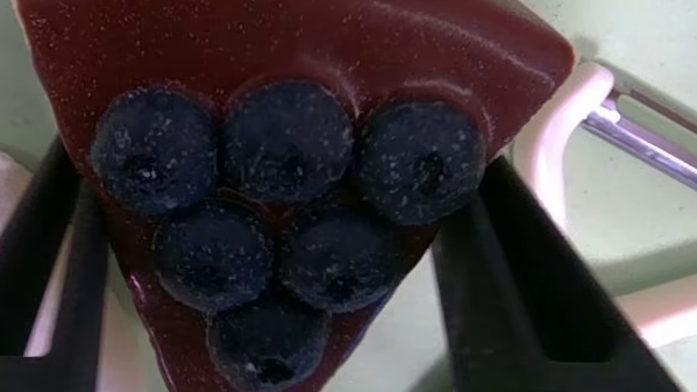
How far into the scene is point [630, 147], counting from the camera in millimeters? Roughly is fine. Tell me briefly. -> Roughly 153 mm.
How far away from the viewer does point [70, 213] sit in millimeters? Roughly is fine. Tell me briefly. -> 103 mm.
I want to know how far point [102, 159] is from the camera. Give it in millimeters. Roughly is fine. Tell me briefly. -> Maybe 90 mm.
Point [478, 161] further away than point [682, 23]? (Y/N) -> N.
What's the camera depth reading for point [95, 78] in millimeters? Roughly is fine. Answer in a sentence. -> The depth is 92 mm.
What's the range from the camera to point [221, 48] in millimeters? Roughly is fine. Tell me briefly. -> Somewhere near 92 mm.
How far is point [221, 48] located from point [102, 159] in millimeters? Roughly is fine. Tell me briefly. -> Straight line: 20 mm.
